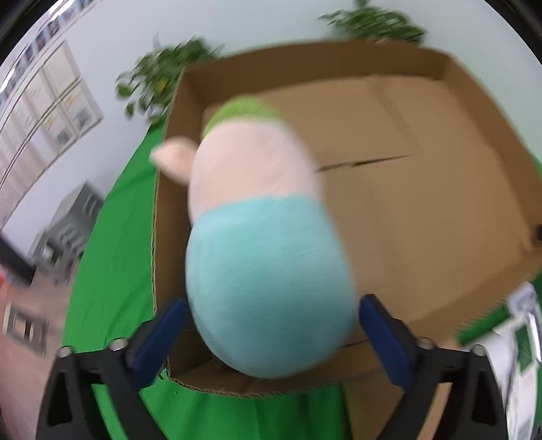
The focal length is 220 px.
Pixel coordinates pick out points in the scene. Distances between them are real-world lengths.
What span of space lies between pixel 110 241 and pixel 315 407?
0.402m

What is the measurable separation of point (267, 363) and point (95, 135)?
1.638 metres

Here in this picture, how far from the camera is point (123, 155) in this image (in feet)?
3.976

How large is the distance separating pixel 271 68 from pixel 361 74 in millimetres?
143

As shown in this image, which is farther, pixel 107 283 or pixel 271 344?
pixel 107 283

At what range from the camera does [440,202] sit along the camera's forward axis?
203mm

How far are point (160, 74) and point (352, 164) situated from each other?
0.924 metres

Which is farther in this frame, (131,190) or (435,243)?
(131,190)

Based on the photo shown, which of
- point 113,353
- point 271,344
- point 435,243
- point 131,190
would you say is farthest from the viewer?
point 131,190

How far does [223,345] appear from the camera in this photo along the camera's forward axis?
0.099 m

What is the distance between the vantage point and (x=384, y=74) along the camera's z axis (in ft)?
0.885

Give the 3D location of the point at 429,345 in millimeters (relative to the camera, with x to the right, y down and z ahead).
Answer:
(61, 47, 58)

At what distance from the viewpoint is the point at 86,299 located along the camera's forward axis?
0.838 ft

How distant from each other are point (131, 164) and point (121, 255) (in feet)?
1.133

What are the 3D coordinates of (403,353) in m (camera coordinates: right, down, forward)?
(0.048, 0.047, 0.058)

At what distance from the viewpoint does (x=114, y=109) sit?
971 millimetres

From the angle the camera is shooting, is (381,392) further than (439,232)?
No

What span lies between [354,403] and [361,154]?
0.262 meters

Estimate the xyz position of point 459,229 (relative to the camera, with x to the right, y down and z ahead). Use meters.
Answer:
(0.206, 0.007, 0.178)

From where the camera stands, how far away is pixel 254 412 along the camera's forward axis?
0.142 meters

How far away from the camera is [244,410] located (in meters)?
0.145

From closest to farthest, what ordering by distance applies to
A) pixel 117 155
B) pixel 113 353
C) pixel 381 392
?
pixel 113 353 → pixel 381 392 → pixel 117 155

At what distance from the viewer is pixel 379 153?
0.238m
